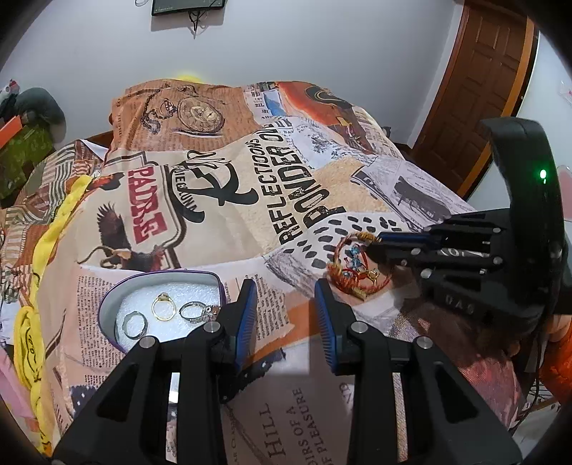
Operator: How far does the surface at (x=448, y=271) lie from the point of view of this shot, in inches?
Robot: ~3.8 in.
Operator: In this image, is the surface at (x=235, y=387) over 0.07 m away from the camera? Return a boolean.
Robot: True
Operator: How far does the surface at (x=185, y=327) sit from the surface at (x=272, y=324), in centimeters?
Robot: ~6.0 cm.
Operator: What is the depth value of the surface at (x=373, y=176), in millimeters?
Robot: ~276 mm.
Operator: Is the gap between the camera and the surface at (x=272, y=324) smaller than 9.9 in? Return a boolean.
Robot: True
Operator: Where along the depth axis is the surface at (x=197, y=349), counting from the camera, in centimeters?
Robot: ~6.4 cm.
